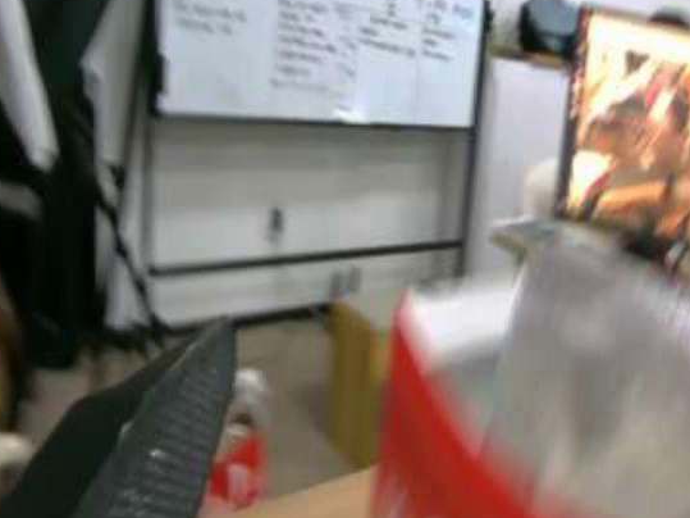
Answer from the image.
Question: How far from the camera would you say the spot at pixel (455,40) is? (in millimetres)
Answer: roughly 2751 millimetres

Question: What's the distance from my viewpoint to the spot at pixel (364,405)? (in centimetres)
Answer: roughly 190.7 centimetres

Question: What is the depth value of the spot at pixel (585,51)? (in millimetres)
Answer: roughly 1317 millimetres

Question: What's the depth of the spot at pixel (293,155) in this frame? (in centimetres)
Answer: roughly 285.0 centimetres

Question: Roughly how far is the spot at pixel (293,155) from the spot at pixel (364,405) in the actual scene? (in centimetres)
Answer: roughly 119.5 centimetres

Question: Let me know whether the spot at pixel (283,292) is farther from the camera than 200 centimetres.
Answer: yep

